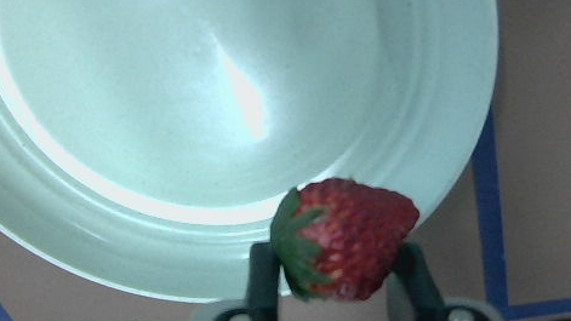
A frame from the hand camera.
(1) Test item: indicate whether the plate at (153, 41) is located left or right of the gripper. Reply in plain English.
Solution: Left, no doubt.
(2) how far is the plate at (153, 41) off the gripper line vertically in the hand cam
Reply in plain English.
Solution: Move 6.4cm up.
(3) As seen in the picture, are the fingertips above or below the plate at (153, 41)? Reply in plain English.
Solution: The fingertips appear below the plate at (153, 41) in the picture.
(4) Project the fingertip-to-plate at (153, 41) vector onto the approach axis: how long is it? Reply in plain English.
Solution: Around 3.8cm to go.
